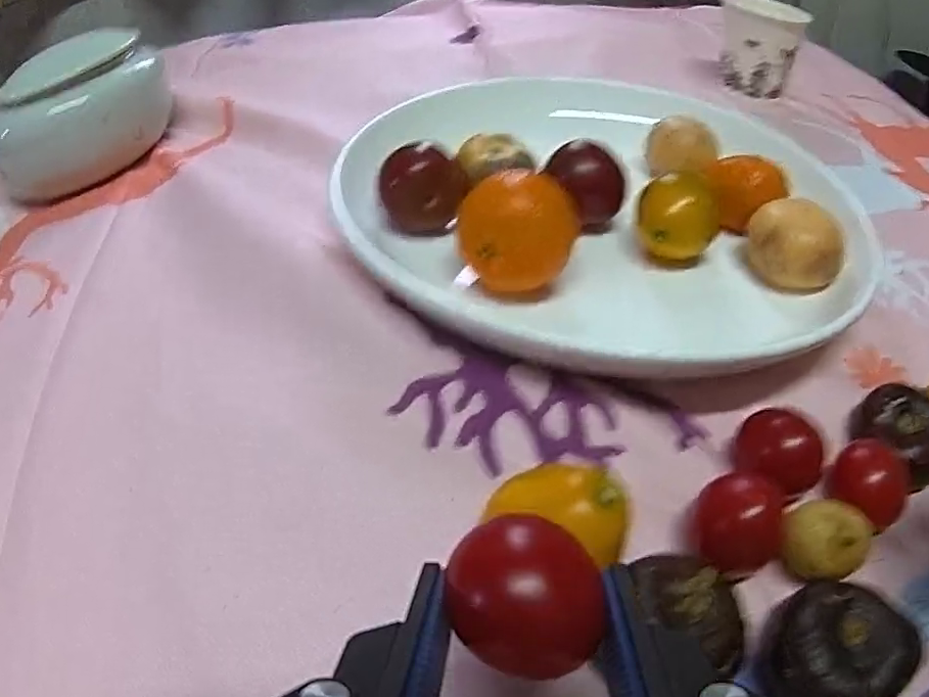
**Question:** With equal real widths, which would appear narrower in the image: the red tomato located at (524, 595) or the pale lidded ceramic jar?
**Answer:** the pale lidded ceramic jar

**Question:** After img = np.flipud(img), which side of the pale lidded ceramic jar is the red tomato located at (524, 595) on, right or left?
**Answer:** right

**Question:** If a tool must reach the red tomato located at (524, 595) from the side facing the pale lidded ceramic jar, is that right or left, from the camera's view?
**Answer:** left

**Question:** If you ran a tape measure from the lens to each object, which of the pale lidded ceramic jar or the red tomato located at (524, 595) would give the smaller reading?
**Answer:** the red tomato

